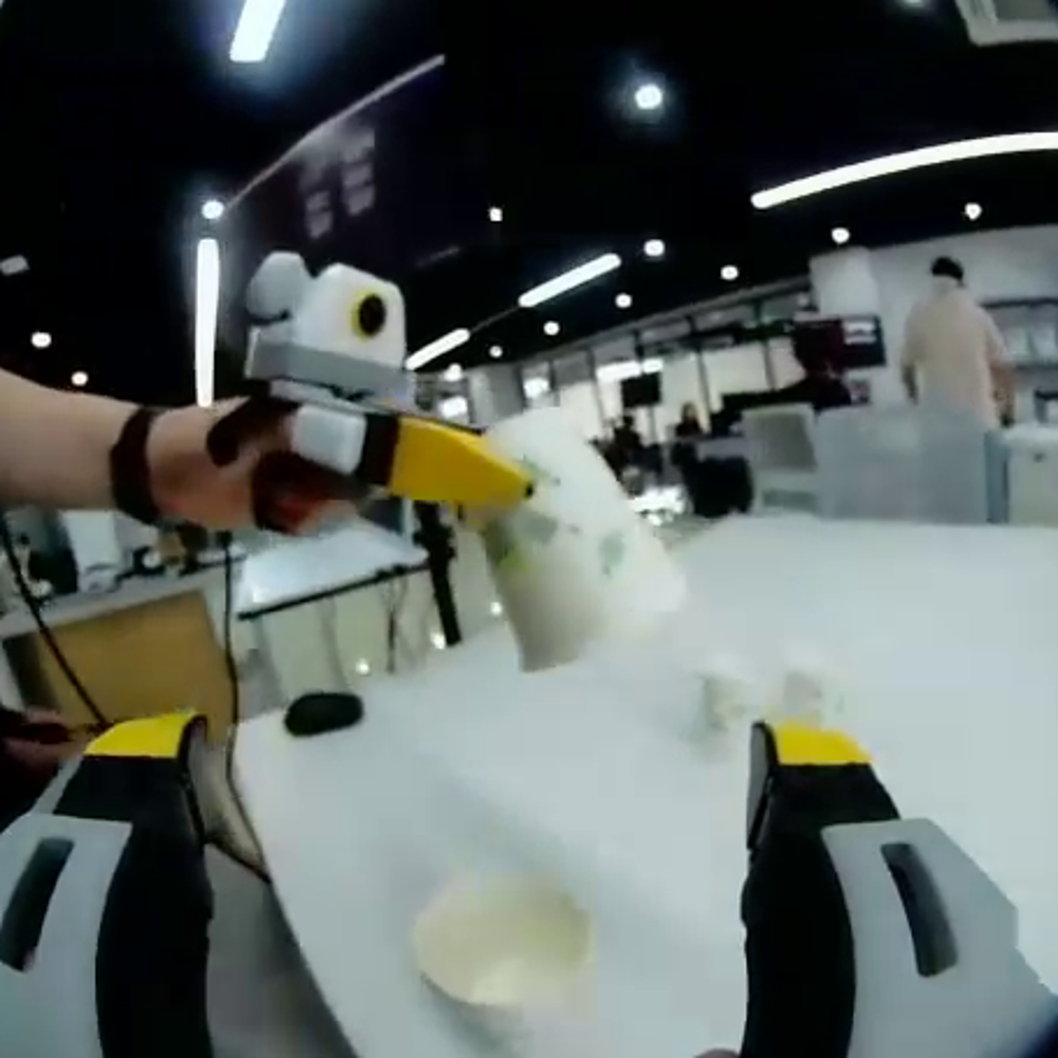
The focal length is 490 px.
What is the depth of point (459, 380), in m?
5.35
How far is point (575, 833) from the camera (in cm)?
30.0
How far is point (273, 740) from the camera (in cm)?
49.1
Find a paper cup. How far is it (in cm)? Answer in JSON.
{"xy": [584, 575], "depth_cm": 15.4}
